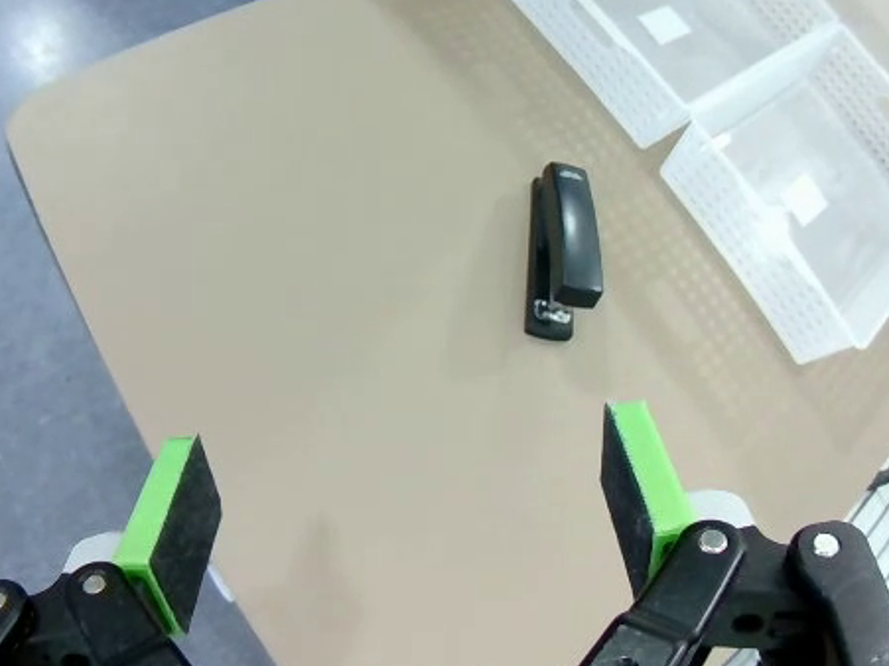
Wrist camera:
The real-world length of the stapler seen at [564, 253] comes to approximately 0.119 metres.
